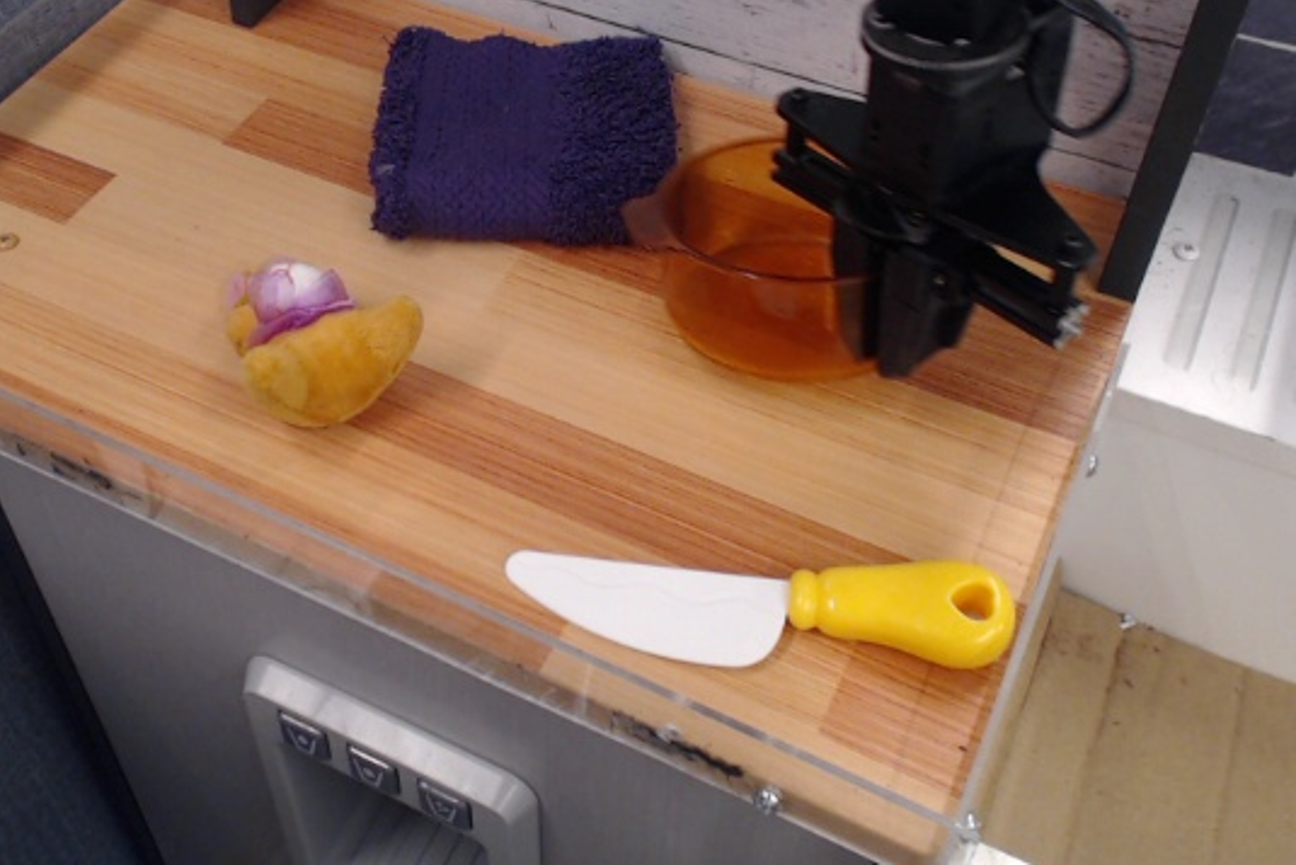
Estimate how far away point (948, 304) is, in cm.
39.7
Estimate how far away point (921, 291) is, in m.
0.39
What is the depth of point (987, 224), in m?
0.37
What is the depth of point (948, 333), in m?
0.43
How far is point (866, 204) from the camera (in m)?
0.41
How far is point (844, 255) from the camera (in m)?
0.41
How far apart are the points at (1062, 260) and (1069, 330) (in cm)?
2.7
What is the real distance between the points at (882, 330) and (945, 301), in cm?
4.2
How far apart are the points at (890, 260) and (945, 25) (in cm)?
8.6
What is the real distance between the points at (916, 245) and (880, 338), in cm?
4.8
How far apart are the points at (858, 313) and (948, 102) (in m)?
0.08
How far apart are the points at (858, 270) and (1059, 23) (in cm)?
8.5
